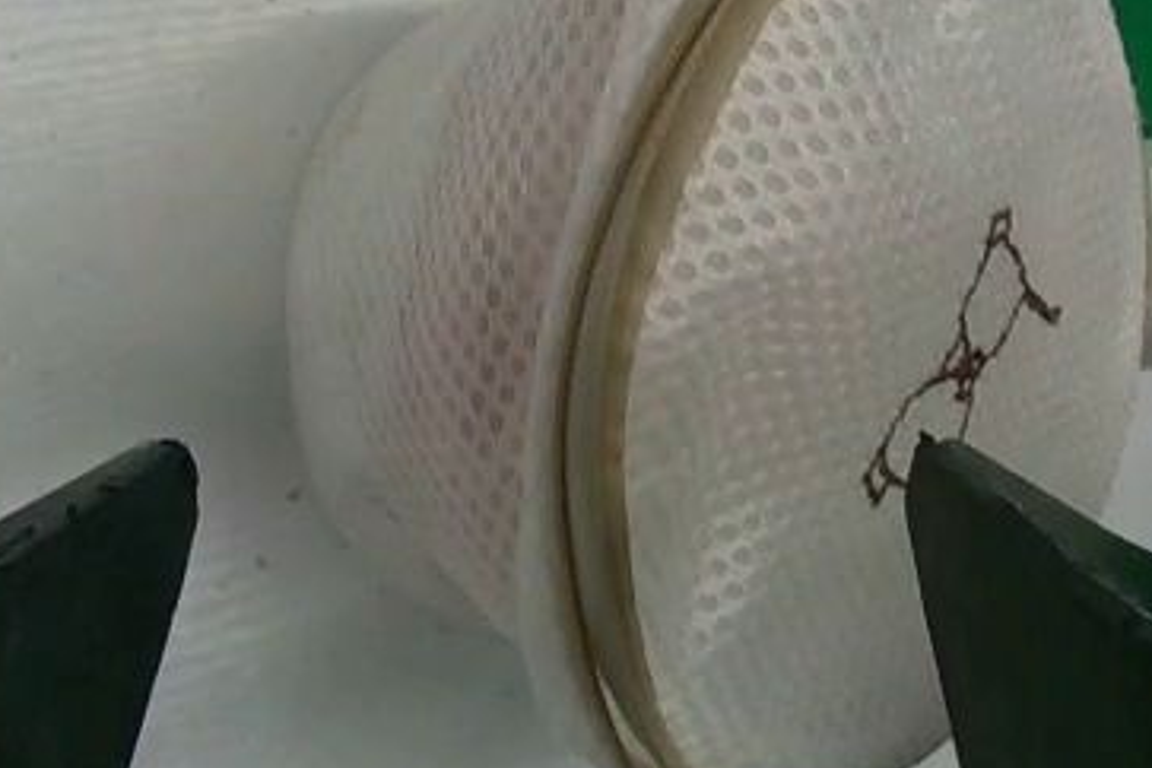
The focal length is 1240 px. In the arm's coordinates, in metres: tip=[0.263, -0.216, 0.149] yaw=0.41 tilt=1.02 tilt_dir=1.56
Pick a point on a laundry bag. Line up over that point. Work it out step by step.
Laundry bag: at (753, 195)
Going straight down, the gripper lands at: (387, 426)
Gap right in the picture ≈ 0.029 m
Gap up in the picture ≈ 0.033 m
Picture right, in the arm's axes = (cos(yaw), sin(yaw)) = (cos(0.41), sin(0.41)) = (0.917, 0.399)
Picture up, in the arm's axes = (-sin(yaw), cos(yaw)) = (-0.399, 0.917)
Move = gap right · picture right + gap up · picture up = 0.029 · (0.917, 0.399) + 0.033 · (-0.399, 0.917) = (0.013, 0.042) m
Target = tip + move = (0.263, -0.216) + (0.013, 0.042) = (0.276, -0.174) m
Distance to move = √(0.013² + 0.042²) = 0.044 m
Lined up already (within 0.02 m)? 0.044 ≥ 0.02, so no
